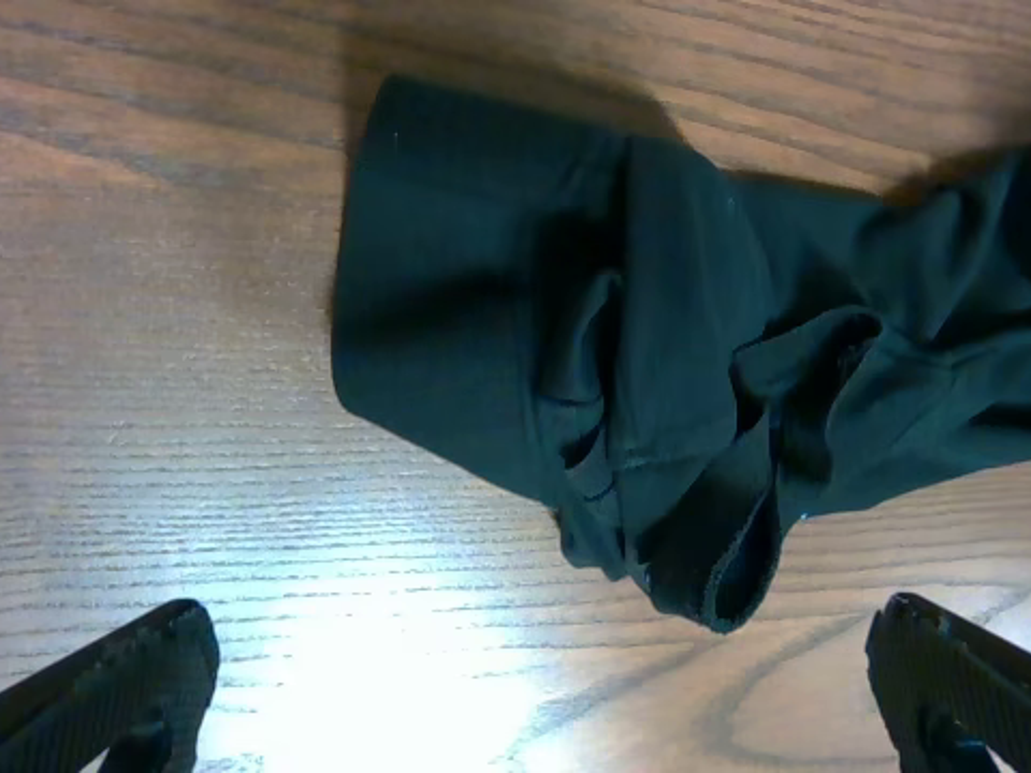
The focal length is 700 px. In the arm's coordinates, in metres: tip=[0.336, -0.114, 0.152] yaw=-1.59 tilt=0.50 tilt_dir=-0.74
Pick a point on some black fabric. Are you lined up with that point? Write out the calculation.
Black fabric: at (714, 353)
Spot straight below the gripper: (385, 442)
Offset right in the picture: about 0.090 m
Offset up in the picture: about 0.034 m
Picture right, in the arm's axes = (cos(yaw), sin(yaw)) = (cos(-1.59), sin(-1.59)) = (-0.019, -1.000)
Picture up, in the arm's axes = (-sin(yaw), cos(yaw)) = (1.000, -0.019)
Move = offset right * picture right + offset up * picture up = 0.090 * (-0.019, -1.000) + 0.034 * (1.000, -0.019) = (0.032, -0.091) m
Goal = tip + move = (0.336, -0.114) + (0.032, -0.091) = (0.368, -0.205) m
Distance to move = sqrt(0.032^2 + (-0.091)^2) = 0.096 m
Lined up (within 0.02 m)? 0.096 >= 0.02, so no
